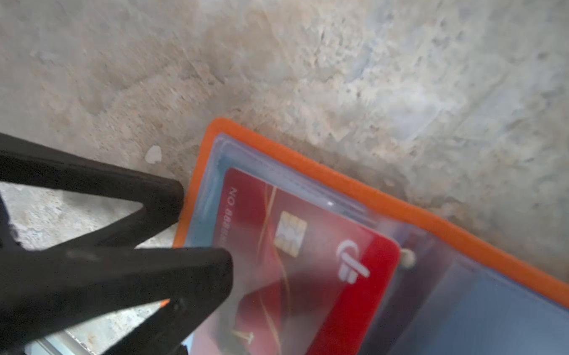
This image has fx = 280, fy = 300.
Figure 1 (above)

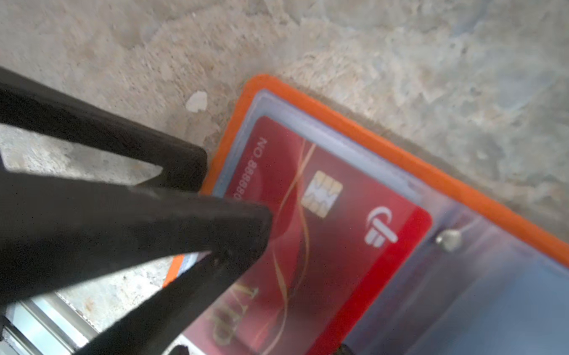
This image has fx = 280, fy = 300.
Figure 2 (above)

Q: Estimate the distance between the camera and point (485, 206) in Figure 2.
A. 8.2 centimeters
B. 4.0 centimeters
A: A. 8.2 centimeters
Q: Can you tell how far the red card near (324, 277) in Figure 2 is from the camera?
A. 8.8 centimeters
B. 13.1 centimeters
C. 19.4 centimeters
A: A. 8.8 centimeters
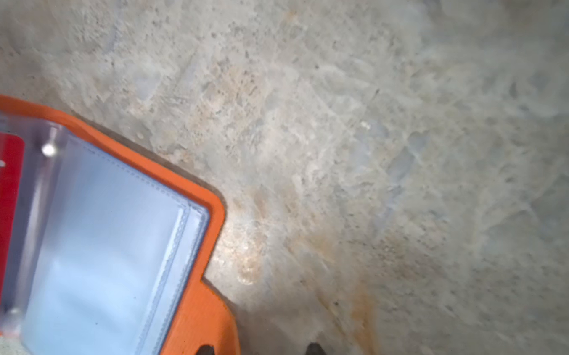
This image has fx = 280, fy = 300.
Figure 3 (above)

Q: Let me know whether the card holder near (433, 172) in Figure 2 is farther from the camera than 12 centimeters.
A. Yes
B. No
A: B. No
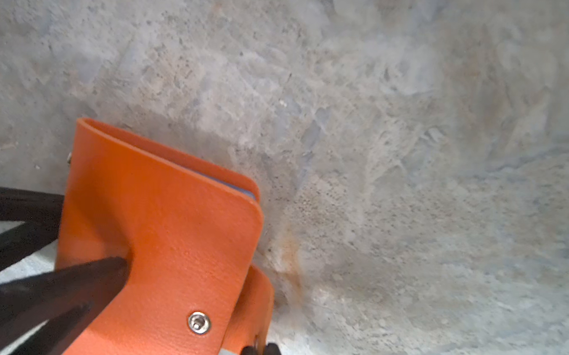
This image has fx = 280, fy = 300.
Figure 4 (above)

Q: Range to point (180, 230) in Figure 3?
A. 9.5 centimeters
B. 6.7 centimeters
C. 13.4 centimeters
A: A. 9.5 centimeters
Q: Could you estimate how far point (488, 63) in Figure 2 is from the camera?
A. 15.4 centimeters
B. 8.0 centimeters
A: B. 8.0 centimeters
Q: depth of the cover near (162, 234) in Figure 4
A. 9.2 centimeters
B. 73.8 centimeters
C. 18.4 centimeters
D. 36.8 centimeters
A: A. 9.2 centimeters
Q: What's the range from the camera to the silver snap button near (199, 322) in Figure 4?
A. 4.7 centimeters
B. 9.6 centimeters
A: B. 9.6 centimeters
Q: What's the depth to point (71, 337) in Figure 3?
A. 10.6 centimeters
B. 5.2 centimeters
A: A. 10.6 centimeters
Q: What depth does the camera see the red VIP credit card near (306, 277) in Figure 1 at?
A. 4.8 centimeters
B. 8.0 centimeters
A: B. 8.0 centimeters
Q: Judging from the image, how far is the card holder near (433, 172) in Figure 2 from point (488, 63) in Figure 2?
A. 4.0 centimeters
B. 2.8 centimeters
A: B. 2.8 centimeters
